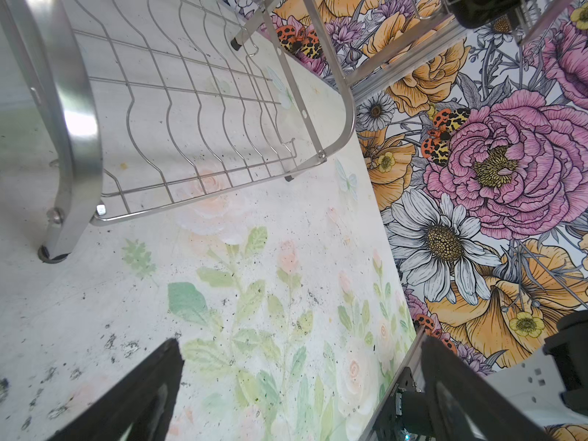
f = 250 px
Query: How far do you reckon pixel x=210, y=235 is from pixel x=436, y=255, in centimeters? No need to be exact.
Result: About 69 cm, straight-line.
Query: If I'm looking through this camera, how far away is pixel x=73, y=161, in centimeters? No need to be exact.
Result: 10 cm.
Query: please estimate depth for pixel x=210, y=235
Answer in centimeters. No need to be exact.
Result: Its depth is about 29 cm.
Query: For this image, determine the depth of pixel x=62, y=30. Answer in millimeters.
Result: About 94 mm from the camera.
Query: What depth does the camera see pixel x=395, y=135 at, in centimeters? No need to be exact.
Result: Looks like 79 cm.
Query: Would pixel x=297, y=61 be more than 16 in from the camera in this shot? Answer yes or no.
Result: yes
